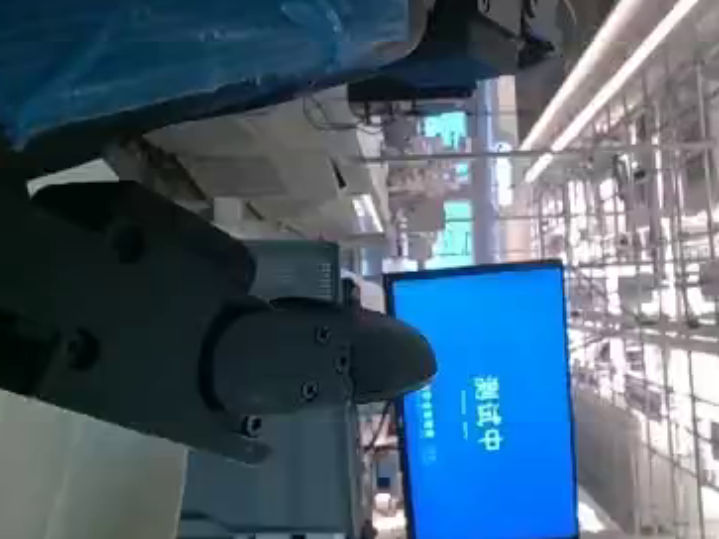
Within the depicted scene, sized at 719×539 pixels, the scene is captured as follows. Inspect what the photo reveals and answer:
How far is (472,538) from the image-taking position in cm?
148.1

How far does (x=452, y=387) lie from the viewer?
1.511 meters

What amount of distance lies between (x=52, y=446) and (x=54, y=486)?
2.0 cm

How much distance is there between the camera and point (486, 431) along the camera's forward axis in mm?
1500

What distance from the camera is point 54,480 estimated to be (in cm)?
40.1

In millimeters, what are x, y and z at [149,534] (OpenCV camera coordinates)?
(-110, 139, 427)

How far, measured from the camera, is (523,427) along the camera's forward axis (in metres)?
1.499

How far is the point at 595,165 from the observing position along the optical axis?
19.001ft

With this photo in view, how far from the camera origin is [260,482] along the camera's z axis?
117.5 centimetres

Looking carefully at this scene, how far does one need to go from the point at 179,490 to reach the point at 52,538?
71 millimetres

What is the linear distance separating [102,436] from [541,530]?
4.034 ft

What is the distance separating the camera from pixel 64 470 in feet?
1.344

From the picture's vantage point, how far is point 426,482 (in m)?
1.491

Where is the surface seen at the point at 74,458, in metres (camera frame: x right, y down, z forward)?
(-0.145, 0.096, 0.415)

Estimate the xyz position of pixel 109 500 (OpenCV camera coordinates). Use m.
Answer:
(-0.130, 0.120, 0.425)
